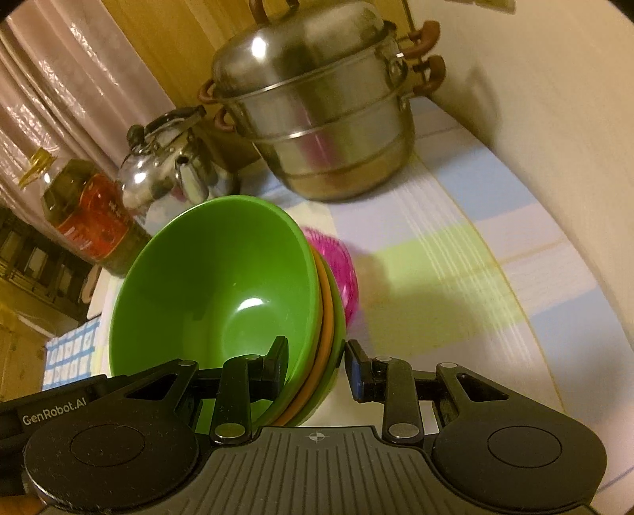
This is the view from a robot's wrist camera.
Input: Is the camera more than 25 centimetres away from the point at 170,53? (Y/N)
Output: Y.
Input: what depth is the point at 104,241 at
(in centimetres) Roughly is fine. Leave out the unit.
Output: 50
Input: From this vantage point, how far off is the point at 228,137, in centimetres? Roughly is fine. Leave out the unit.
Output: 56
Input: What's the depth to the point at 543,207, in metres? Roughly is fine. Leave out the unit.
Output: 0.32
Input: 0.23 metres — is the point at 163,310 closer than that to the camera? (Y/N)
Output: Y.
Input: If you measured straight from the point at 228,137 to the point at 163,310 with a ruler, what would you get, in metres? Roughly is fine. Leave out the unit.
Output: 0.50
